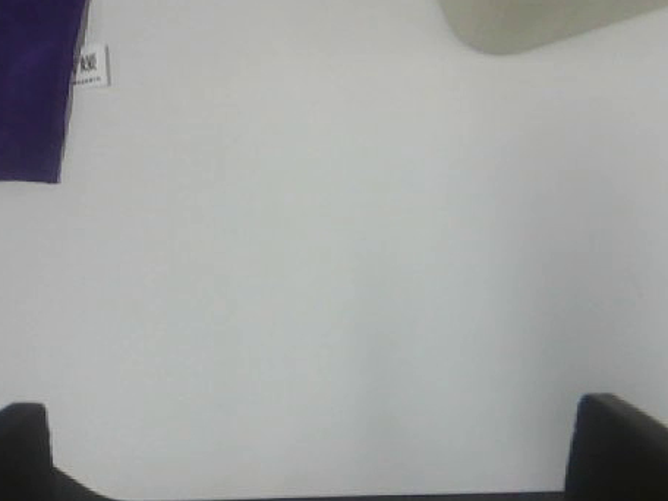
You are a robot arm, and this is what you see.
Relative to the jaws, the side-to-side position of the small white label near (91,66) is 0.111 metres left.
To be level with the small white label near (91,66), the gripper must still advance 0.312 metres.
